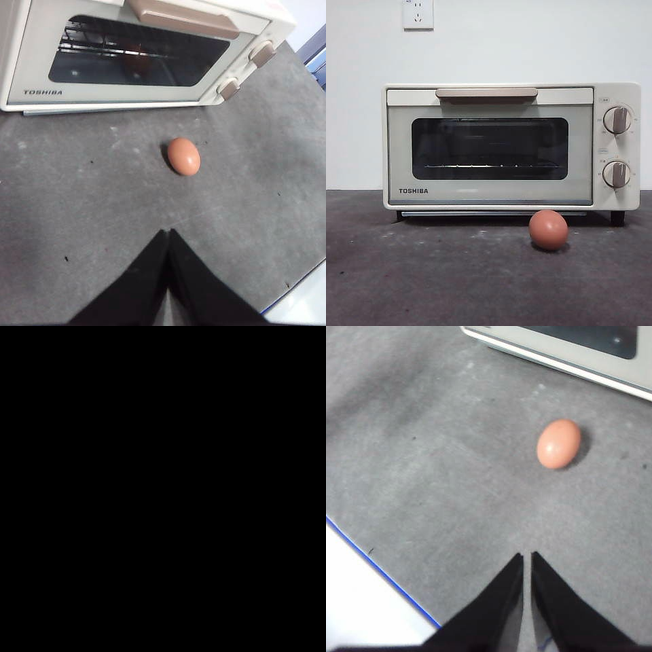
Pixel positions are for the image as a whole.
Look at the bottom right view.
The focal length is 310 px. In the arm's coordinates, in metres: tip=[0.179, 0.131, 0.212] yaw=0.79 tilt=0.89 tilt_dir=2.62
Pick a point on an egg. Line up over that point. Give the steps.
Egg: at (559, 443)
Where the gripper would land: (585, 611)
Offset right in the image ≈ -0.009 m
Offset up in the image ≈ 0.160 m
Image right, in the arm's axes = (cos(yaw), sin(yaw)) = (cos(0.79), sin(0.79)) = (0.704, 0.710)
Image up, in the arm's axes = (-sin(yaw), cos(yaw)) = (-0.710, 0.704)
Move = offset right * image right + offset up * image up = -0.009 * (0.704, 0.710) + 0.160 * (-0.710, 0.704) = (-0.120, 0.106) m
Goal = tip + move = (0.179, 0.131) + (-0.120, 0.106) = (0.059, 0.237) m
Distance to move = sqrt((-0.120)^2 + 0.106^2) = 0.160 m
Lined up already (within 0.02 m)? 0.160 >= 0.02, so no
